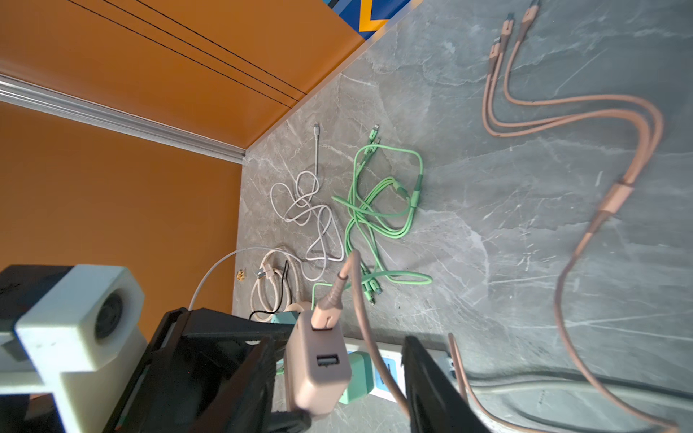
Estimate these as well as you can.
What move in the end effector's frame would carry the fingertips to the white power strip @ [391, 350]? right by 6.7 cm / down by 18.9 cm / forward by 12.8 cm
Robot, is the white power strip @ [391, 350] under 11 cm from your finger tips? no
